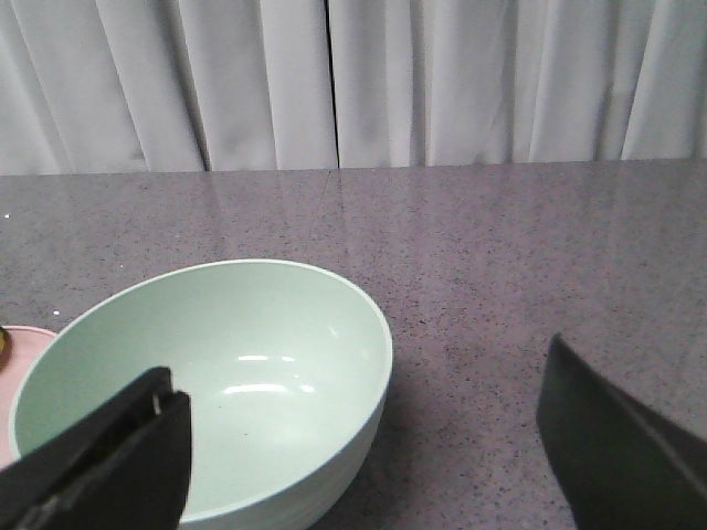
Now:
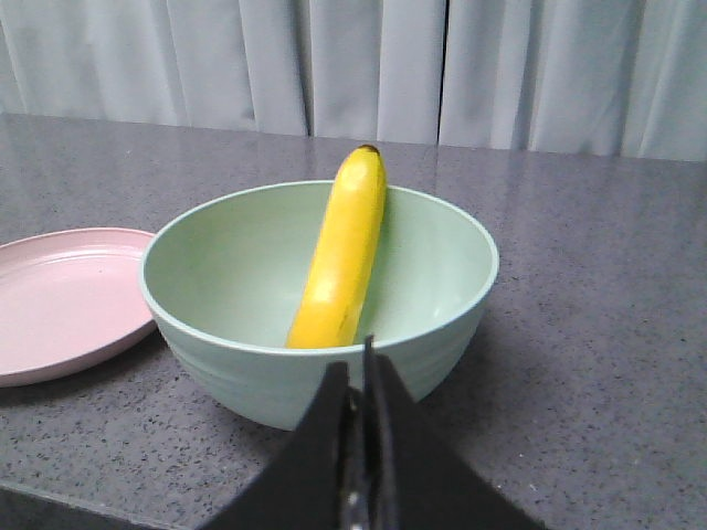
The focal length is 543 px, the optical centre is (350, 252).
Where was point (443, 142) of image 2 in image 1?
[344, 166]
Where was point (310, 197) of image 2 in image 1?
[200, 281]
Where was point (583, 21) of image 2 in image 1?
[461, 39]
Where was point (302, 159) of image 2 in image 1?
[200, 202]
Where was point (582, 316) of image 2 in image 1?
[487, 357]
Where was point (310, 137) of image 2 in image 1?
[208, 172]
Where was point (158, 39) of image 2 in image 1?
[24, 86]
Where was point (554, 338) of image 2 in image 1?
[462, 388]
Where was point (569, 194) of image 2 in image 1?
[468, 213]
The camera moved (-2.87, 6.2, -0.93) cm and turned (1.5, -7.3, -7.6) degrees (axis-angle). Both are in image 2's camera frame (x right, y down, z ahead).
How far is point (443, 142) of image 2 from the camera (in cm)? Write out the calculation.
In image 1: (344, 166)
Lens distortion: small
Corrected for the turn = (344, 166) rotated by (-1.5, 7.3, 7.6) degrees = (424, 184)
Shift in y = 184 - 142 = 42 px
Pixels from centre = 184 - 252 = -68 px
Depth = (focal length × move down - pixels from centre × move ahead) / shift = (543 × 6.2 - (-68) × (-0.93)) / 42 = (3366.6 - 63.24) / 42 = 3303.36 / 42 = 78.7 cm
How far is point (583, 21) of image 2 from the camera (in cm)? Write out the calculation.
In image 1: (461, 39)
Lens distortion: small
Corrected for the turn = (461, 39) rotated by (-1.5, 7.3, 7.6) degrees = (561, 69)
Shift in y = 69 - 21 = 48 px
Pixels from centre = 69 - 252 = -183 px
Depth = (focal length × move down - pixels from centre × move ahead) / shift = (543 × 6.2 - (-183) × (-0.93)) / 48 = (3366.6 - 170.19) / 48 = 3196.41 / 48 = 66.6 cm
